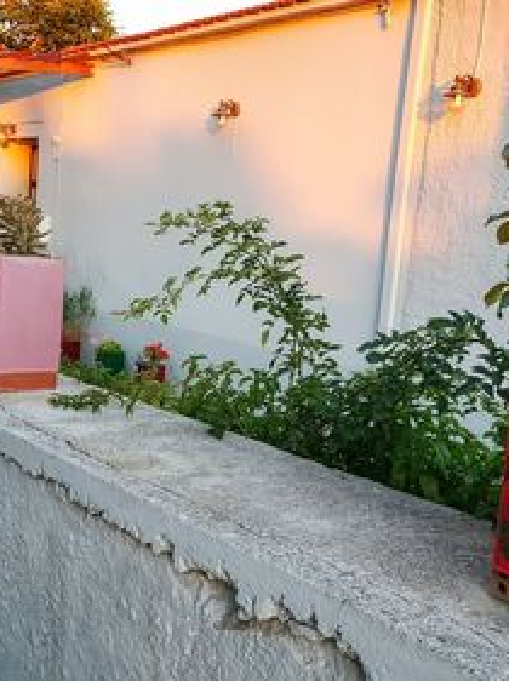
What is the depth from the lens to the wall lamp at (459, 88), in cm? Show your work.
Edges: (441, 90), (482, 90)
Real size across the view: about 24.1 cm
Size in pixels = 482 - 441 = 41 px
Focal length: about 920 px
Distance = focal length * real size / size in pixels = 920 * 24.1 / 41 = 540.8 cm
